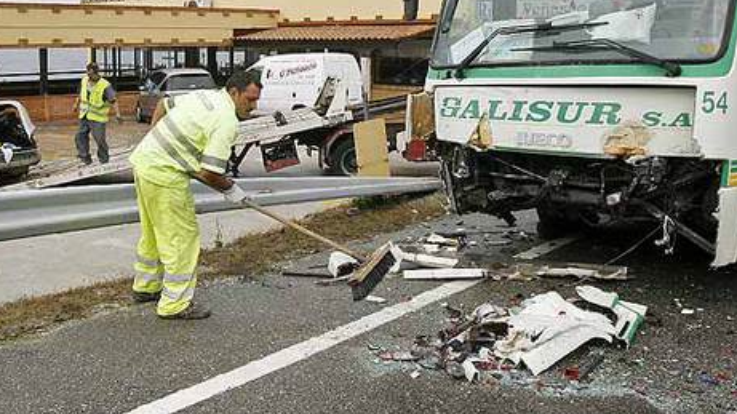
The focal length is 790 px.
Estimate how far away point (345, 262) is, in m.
5.594
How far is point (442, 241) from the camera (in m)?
6.492
